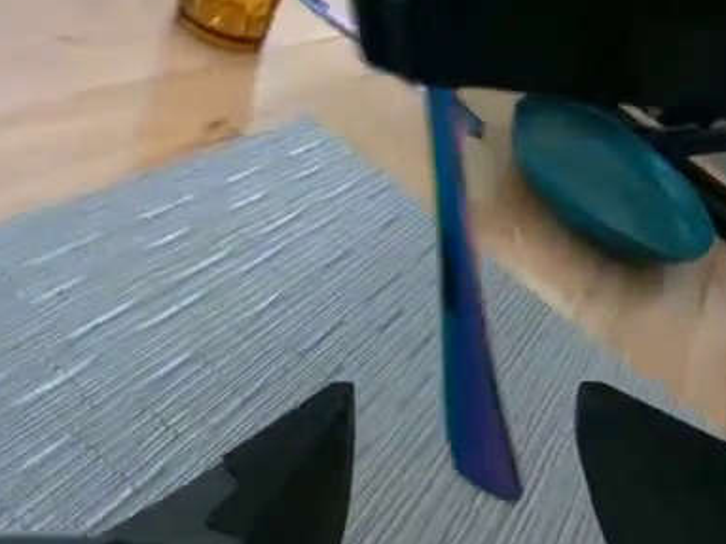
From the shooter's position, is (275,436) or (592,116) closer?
(275,436)

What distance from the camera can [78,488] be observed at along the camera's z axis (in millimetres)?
210

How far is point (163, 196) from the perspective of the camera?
1.068ft

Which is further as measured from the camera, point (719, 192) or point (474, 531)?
point (719, 192)

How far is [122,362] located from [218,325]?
45mm

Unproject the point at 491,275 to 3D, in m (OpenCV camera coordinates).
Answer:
(0.082, 0.003, 0.385)

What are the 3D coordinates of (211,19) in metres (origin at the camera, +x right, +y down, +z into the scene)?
(-0.104, -0.173, 0.440)

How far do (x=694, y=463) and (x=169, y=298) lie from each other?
24.5 centimetres

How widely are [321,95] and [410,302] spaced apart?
19.7 centimetres

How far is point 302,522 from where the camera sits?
7.2cm

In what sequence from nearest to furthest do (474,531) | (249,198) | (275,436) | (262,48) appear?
(275,436) → (474,531) → (249,198) → (262,48)

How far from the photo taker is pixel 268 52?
476 mm

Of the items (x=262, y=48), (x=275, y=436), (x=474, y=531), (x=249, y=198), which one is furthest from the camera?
(x=262, y=48)

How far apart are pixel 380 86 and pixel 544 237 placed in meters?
0.18

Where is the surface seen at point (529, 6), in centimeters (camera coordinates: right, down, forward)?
(2.5, -4.0, 9.2)

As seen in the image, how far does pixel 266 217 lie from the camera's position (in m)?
0.34

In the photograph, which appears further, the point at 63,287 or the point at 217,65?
the point at 217,65

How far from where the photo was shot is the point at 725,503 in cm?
6.1

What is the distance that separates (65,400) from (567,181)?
379mm

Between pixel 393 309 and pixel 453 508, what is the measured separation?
11.1cm

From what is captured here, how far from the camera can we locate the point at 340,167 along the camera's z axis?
40.4 cm

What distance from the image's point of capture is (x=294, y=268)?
0.33 metres

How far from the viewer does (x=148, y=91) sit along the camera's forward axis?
1.262 feet
